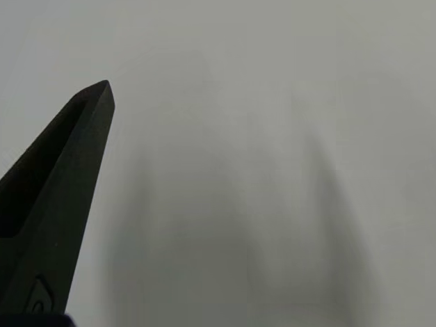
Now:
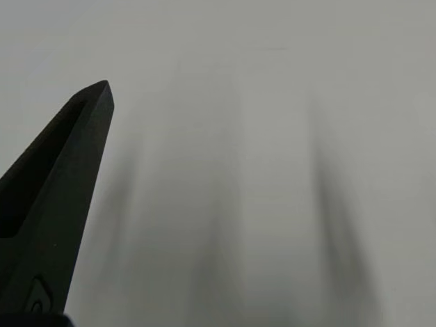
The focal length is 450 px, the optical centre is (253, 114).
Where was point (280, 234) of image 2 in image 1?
[253, 297]
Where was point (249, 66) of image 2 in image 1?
[185, 112]
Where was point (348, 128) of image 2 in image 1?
[294, 156]
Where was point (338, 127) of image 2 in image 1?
[286, 157]
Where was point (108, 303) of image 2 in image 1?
out of view
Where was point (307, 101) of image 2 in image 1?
[249, 137]
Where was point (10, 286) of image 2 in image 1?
on the gripper
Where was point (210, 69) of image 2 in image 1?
[147, 128]
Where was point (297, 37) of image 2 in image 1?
[226, 63]
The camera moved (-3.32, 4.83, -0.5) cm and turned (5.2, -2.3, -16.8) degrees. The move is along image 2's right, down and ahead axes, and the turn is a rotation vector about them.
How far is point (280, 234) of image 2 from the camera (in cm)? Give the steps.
Same point in image 1: (253, 297)
Lens distortion: small
With the camera's turn undone = (253, 297) rotated by (-5.2, 2.3, 16.8) degrees = (210, 340)
Parallax in y = 340 - 234 = 106 px
Pixels from centre = 340 - 114 = 226 px
Depth = (focal length * move down - pixels from centre * move ahead) / parallax = (450 * 4.83 - 226 * (-0.5)) / 106 = (2173.5 - (-113)) / 106 = 2286.5 / 106 = 21.6 cm
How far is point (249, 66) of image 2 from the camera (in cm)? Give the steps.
Same point in image 1: (185, 112)
Lens distortion: small
With the camera's turn undone = (185, 112) rotated by (-5.2, 2.3, 16.8) degrees = (201, 135)
Parallax in y = 135 - 66 = 69 px
Pixels from centre = 135 - 114 = 21 px
Depth = (focal length * move down - pixels from centre * move ahead) / parallax = (450 * 4.83 - 21 * (-0.5)) / 69 = (2173.5 - (-10.5)) / 69 = 2184 / 69 = 31.7 cm
